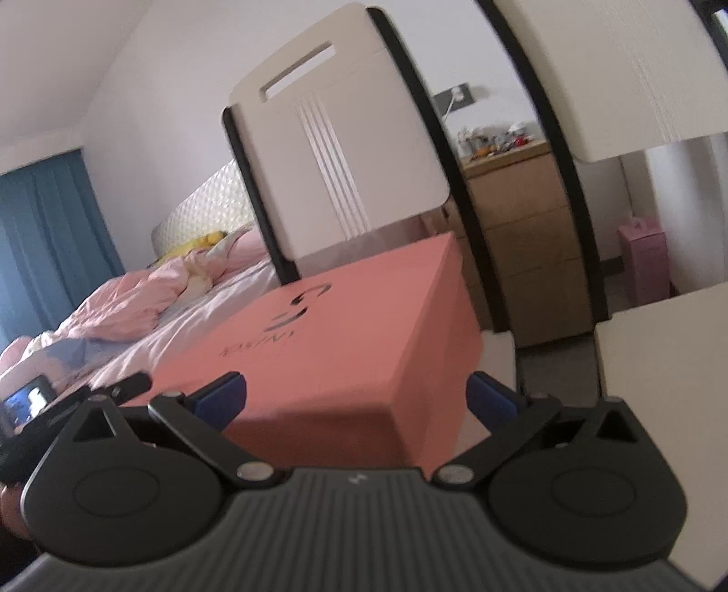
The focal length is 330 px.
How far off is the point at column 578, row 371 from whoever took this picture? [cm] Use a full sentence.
The estimated depth of the point at column 578, row 371 from the camera is 73.3 cm.
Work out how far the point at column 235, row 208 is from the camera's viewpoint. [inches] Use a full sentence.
The point at column 235, row 208 is at a depth of 61.6 in.
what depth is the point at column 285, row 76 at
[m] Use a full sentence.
The depth of the point at column 285, row 76 is 0.462 m.
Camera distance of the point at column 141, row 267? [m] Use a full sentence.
The depth of the point at column 141, row 267 is 2.379 m.
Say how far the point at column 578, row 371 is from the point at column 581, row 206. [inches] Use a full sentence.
The point at column 578, row 371 and the point at column 581, row 206 are 24.4 in apart.
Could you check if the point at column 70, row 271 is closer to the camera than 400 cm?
yes
